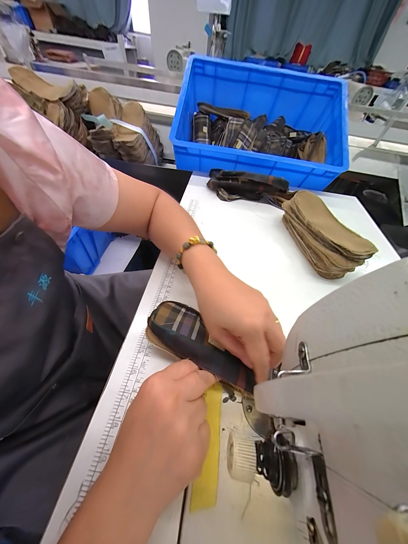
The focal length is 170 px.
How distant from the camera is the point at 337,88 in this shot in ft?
1.83

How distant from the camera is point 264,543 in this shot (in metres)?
0.15

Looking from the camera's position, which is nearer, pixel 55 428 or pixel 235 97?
pixel 55 428

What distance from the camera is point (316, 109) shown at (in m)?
0.62

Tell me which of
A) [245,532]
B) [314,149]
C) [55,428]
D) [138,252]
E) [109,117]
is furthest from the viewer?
[138,252]

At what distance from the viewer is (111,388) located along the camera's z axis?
0.22 meters

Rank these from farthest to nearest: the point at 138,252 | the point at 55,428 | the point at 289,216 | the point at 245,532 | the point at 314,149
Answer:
the point at 138,252 > the point at 314,149 > the point at 289,216 > the point at 55,428 > the point at 245,532

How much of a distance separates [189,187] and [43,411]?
0.56 meters

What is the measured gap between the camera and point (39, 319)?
21.1 centimetres

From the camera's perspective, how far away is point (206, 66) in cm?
55.8

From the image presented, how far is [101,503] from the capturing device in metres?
0.13

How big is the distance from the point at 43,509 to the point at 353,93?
2.16 meters

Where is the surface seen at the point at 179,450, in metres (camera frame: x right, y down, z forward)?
(-0.018, 0.136, 0.132)

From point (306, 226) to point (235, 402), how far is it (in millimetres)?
348

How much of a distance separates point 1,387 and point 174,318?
19.2cm

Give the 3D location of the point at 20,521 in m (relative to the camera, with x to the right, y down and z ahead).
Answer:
(-0.262, 0.355, 0.248)

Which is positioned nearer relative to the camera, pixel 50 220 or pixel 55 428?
pixel 50 220

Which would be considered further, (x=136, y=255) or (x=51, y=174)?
(x=136, y=255)

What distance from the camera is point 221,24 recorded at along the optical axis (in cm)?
103.2

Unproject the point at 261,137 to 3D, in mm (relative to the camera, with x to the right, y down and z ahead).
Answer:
(196, -457, 592)

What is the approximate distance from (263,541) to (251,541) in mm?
12

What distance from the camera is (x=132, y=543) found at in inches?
4.69

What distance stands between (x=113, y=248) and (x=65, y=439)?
0.66 metres
